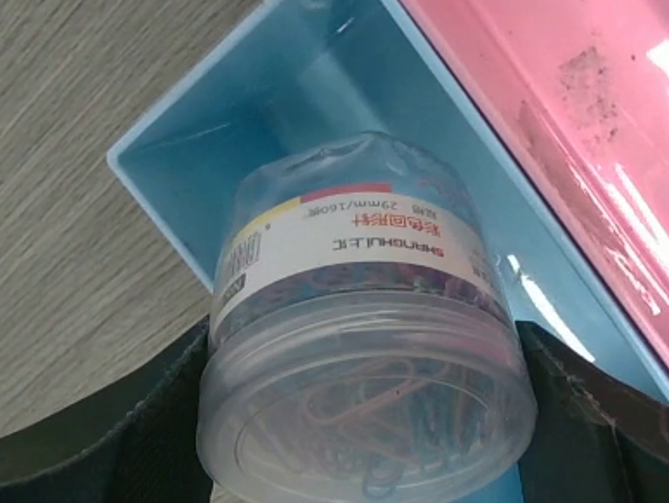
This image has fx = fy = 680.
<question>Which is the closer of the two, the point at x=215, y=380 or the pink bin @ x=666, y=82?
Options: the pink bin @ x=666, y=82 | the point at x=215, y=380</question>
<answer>the point at x=215, y=380</answer>
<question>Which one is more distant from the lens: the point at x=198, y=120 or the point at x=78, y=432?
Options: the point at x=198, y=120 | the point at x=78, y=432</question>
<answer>the point at x=198, y=120</answer>
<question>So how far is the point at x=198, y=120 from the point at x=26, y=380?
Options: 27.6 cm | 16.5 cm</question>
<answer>16.5 cm</answer>
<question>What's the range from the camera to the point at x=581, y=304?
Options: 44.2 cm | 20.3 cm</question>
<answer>20.3 cm</answer>
